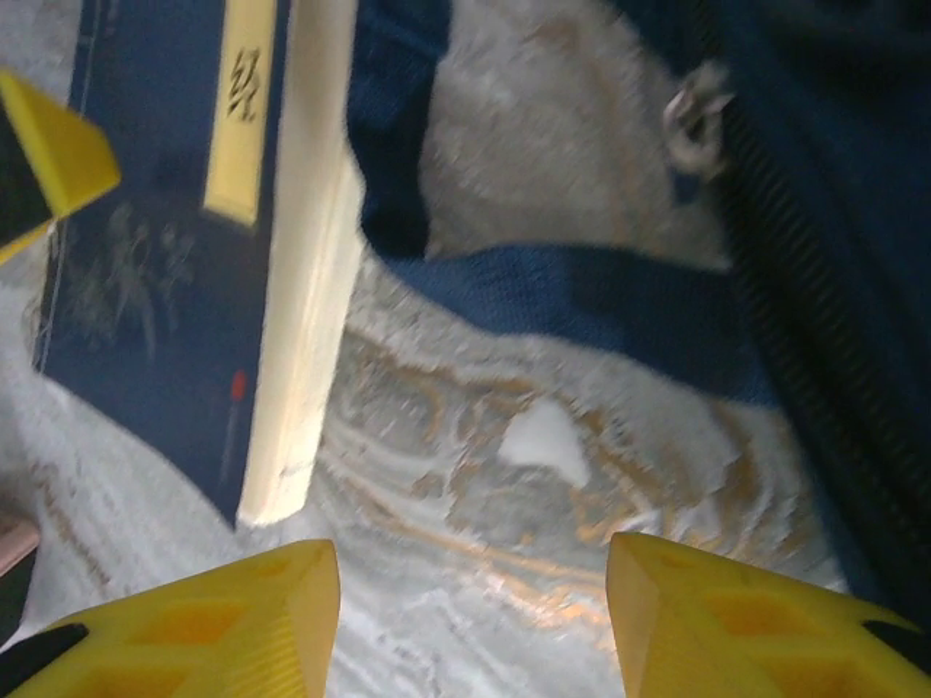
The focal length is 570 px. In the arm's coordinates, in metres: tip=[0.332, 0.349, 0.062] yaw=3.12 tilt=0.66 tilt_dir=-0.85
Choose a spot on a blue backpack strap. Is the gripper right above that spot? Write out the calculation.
Blue backpack strap: pixel (582, 291)
Spot straight below the gripper: (556, 507)
Offset right in the image ≈ 0.008 m
Offset up in the image ≈ 0.048 m
Image right, in the arm's axes = (cos(yaw), sin(yaw)) = (cos(3.12), sin(3.12)) = (-1.000, 0.022)
Image up, in the arm's axes = (-sin(yaw), cos(yaw)) = (-0.022, -1.000)
Move = offset right · image right + offset up · image up = 0.008 · (-1.000, 0.022) + 0.048 · (-0.022, -1.000) = (-0.009, -0.048) m
Goal = tip + move = (0.332, 0.349) + (-0.009, -0.048) = (0.323, 0.301) m
Length of the move = √((-0.009)² + (-0.048)²) = 0.049 m
Lined up (within 0.02 m)? 0.049 ≥ 0.02, so no
